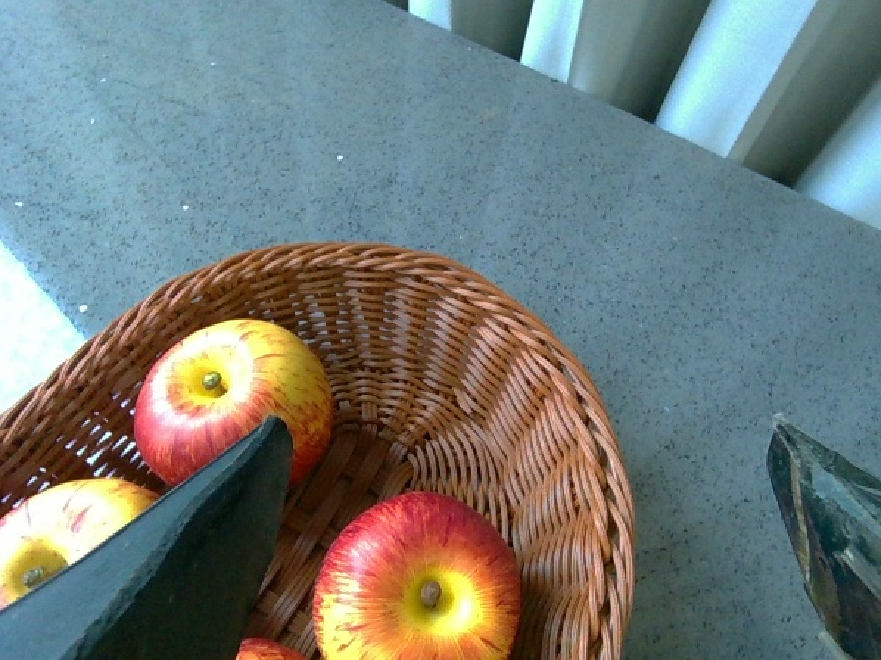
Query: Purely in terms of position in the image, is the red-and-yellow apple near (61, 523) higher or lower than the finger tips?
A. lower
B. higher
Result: A
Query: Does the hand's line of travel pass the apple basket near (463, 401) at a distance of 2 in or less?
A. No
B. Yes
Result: A
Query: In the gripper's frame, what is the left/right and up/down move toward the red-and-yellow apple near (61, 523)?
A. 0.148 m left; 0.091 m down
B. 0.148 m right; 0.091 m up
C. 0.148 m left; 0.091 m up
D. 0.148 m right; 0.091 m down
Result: A
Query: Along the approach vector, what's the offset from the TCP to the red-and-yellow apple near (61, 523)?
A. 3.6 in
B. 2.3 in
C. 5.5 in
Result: B
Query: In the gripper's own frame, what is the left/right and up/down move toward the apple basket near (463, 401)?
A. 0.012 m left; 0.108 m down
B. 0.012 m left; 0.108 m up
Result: A
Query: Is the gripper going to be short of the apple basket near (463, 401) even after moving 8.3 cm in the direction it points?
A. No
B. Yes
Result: B
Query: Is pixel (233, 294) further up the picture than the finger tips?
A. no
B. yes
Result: B
